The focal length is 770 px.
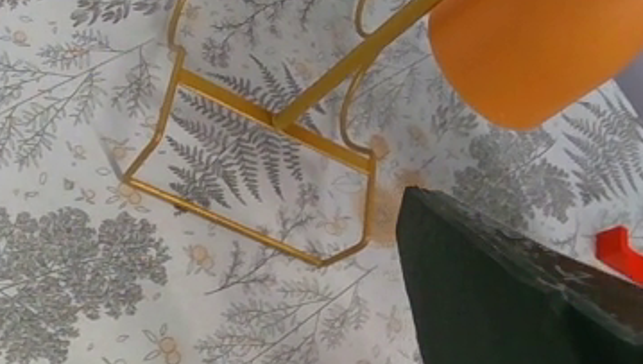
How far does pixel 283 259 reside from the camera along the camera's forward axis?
0.51 meters

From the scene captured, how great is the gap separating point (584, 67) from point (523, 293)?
0.929ft

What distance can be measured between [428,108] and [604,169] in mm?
201

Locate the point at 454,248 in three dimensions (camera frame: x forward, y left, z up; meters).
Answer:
(0.124, -0.019, -0.010)

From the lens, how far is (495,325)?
0.359 ft

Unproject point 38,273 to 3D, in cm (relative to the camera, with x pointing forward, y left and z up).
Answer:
(41.5, 15.7, -5.1)

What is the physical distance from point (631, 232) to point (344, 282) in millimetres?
324

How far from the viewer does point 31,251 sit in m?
0.42

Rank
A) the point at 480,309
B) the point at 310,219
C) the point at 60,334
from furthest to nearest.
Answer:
the point at 310,219, the point at 60,334, the point at 480,309

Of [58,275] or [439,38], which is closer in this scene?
[439,38]

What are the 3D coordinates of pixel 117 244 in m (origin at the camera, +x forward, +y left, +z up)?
(0.449, 0.121, -0.037)

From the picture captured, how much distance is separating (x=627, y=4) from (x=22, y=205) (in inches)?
12.63

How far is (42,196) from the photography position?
0.43 meters

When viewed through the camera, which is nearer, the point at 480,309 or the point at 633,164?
the point at 480,309

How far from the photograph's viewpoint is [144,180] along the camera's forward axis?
1.555 ft

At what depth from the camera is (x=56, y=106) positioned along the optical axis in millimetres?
456

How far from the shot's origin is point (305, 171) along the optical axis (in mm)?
551

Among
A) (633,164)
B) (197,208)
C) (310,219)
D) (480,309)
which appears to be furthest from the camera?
(633,164)

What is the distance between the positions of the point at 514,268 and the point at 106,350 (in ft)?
1.17

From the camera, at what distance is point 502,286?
10.6 centimetres

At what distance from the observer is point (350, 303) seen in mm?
531

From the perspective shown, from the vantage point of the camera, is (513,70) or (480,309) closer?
(480,309)

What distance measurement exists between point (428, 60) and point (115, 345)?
1.231ft
